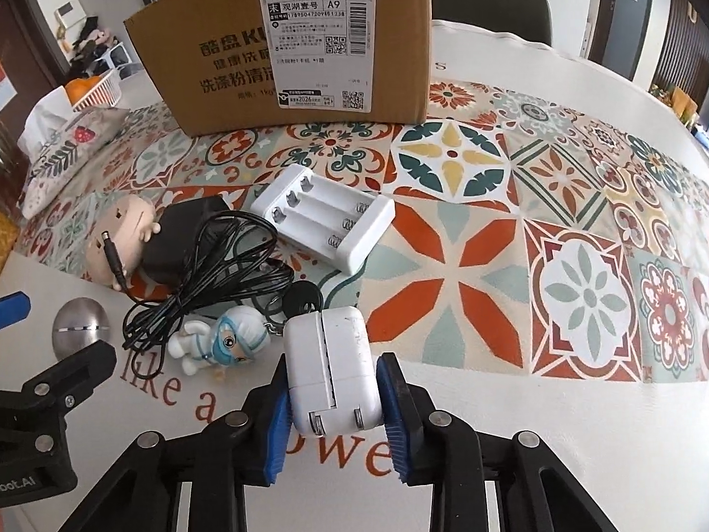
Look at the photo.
[request] Rejecting the object shown higher in the frame, which of the white battery charger or the white plug adapter would be chosen?
(A) the white plug adapter
(B) the white battery charger
[reply] (A)
[request] Under the rule 'ignore the white battery charger unless it is the nearer of it and the white plug adapter to the lens', is the white battery charger ignored?
(A) yes
(B) no
[reply] (A)
